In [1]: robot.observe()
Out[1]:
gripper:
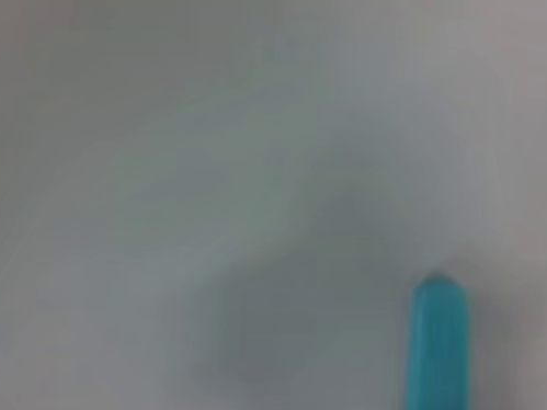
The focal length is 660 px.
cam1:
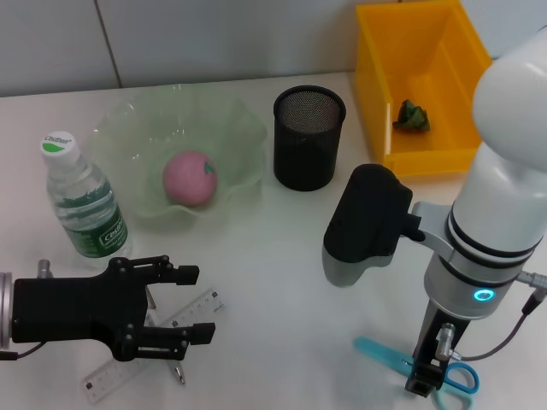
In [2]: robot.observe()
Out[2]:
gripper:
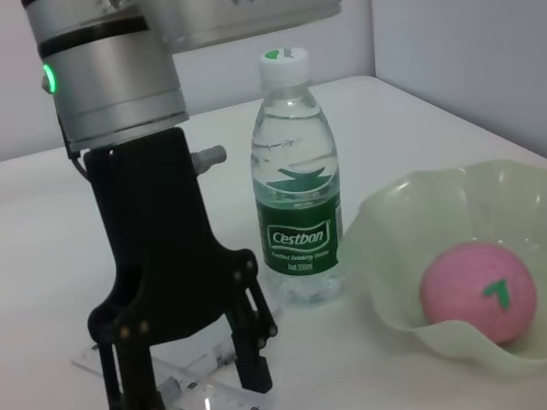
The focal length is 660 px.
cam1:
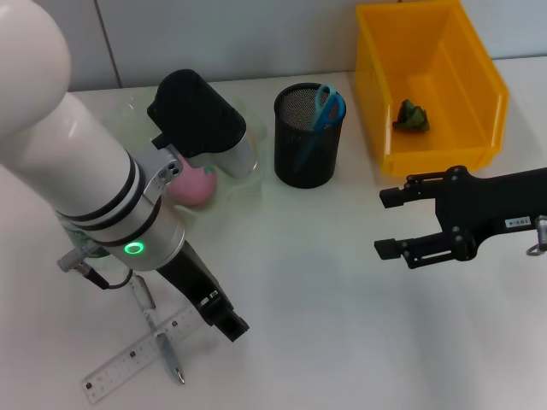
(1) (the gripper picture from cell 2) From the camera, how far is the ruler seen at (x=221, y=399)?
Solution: About 15.9 inches
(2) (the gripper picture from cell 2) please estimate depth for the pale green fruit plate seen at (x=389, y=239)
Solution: About 18.9 inches
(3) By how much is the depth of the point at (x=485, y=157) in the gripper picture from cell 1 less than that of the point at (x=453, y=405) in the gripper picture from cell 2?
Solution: 7.8 inches
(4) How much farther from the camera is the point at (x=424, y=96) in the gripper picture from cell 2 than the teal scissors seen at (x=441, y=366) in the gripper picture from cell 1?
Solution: 25.3 inches
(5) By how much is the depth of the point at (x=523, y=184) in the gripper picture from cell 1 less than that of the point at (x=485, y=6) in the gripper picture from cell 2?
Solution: 19.2 inches
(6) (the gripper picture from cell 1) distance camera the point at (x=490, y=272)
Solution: About 7.2 inches
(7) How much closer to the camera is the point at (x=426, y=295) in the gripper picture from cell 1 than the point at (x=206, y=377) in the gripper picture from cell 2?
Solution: 9.4 inches
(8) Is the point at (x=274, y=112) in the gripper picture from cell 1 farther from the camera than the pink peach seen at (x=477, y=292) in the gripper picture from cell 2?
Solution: No
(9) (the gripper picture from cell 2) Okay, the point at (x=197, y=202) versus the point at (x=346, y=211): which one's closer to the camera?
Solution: The point at (x=197, y=202)
